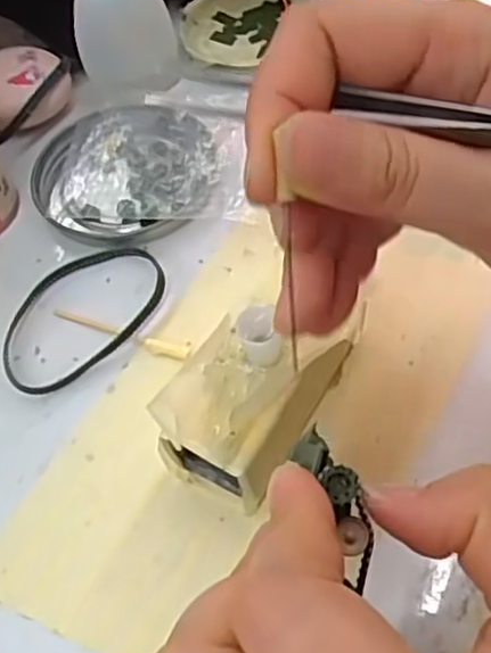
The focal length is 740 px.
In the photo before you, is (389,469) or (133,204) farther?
(133,204)

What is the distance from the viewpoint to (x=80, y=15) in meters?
0.332

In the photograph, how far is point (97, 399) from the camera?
0.279 m

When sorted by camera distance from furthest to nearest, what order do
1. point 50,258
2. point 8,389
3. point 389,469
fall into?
1. point 50,258
2. point 8,389
3. point 389,469

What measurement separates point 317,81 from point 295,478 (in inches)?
3.41

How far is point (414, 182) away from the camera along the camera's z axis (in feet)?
0.509

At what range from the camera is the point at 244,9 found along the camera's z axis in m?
0.395

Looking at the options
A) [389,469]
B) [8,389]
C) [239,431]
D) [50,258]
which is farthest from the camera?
[50,258]

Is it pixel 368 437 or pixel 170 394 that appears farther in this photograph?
pixel 368 437

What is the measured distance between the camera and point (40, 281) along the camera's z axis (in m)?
0.311

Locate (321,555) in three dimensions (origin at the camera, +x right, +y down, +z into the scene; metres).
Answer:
(0.014, 0.042, 0.139)

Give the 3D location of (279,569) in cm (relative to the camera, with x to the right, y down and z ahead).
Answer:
(0.6, 4.2, 13.3)

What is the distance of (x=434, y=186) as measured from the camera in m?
0.156

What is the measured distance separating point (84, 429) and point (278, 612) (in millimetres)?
158

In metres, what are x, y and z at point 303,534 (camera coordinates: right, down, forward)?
(0.011, 0.039, 0.145)

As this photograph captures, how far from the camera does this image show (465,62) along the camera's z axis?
0.522 ft

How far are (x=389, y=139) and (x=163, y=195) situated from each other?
0.175 m

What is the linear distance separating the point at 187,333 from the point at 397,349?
0.080 metres

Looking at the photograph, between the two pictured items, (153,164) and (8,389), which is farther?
(153,164)

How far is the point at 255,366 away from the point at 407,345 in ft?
0.216

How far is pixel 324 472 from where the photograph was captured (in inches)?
6.65

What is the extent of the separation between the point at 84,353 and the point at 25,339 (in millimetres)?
25

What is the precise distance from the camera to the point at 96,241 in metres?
0.315
